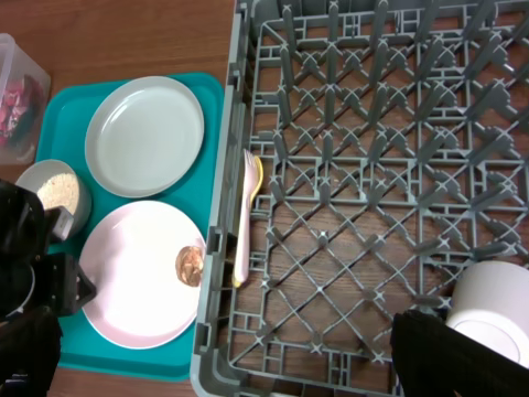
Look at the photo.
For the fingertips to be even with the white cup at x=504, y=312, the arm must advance 14 cm.
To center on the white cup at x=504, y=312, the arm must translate right.
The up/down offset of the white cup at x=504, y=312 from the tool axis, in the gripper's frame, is 12 cm down.
